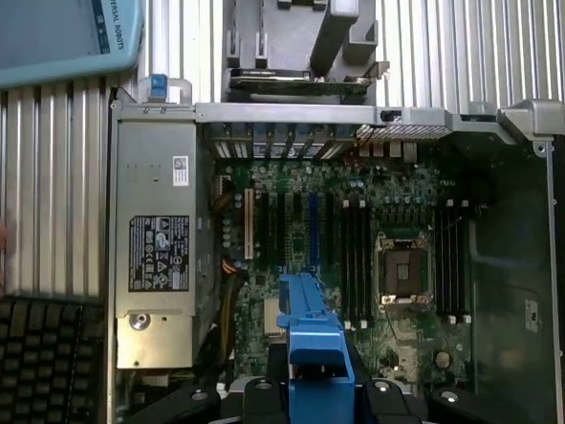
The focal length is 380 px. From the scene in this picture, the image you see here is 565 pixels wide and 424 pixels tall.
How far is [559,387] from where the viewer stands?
0.346 meters

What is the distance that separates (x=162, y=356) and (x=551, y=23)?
26.35 inches

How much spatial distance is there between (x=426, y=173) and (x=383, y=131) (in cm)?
15.2

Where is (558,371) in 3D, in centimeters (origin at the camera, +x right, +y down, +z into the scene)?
(25.7, 14.8, 34.6)

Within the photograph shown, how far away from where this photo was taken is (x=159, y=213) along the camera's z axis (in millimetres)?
321

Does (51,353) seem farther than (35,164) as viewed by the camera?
No

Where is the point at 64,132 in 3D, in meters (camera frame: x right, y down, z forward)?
(-0.280, -0.102, 0.480)

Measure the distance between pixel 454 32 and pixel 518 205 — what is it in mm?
277

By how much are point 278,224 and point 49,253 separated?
0.959 ft

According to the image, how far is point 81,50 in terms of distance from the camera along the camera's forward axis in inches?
17.89

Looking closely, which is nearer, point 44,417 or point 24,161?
point 44,417

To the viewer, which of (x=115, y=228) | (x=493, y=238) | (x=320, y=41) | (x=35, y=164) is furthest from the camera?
(x=35, y=164)

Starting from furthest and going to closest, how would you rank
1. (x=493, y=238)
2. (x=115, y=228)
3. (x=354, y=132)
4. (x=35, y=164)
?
(x=35, y=164) > (x=493, y=238) > (x=354, y=132) > (x=115, y=228)

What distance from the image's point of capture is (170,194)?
322mm

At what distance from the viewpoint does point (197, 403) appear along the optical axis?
3.56 inches

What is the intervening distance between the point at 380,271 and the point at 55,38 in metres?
0.495

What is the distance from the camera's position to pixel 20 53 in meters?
0.452

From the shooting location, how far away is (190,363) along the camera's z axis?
32.0 centimetres

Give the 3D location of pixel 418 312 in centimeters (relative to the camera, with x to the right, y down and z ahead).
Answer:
(17.6, 13.0, 48.5)

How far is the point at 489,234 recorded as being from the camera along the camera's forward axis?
45.6 centimetres

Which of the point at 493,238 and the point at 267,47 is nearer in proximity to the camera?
the point at 493,238

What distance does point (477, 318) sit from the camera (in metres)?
0.482

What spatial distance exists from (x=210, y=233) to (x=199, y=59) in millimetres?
242
